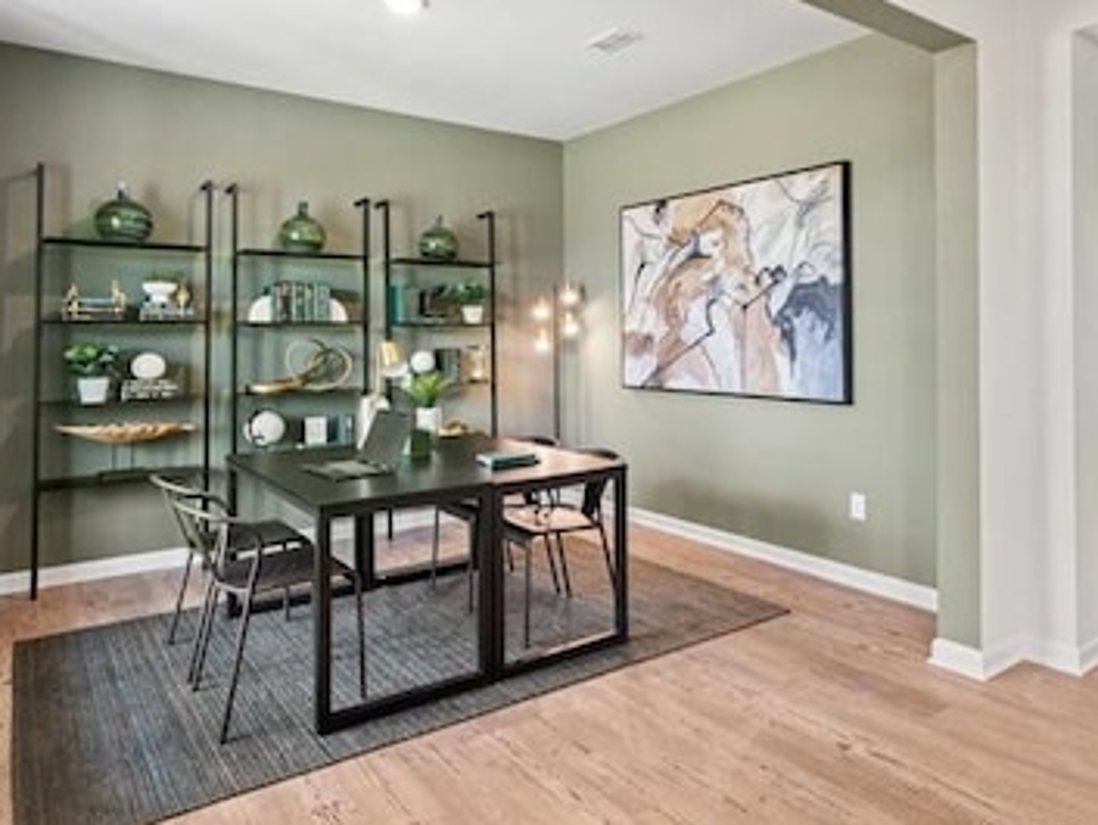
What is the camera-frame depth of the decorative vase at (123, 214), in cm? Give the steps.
Edge pixels: (92, 218), (154, 218)
True size across the line of sight ≈ 30.5 cm
Size in pixels = 154 − 92 = 62 px
Focal length ≈ 860 px
Depth = focal length × true size / size in pixels = 860 × 30.5 / 62 = 423.1 cm
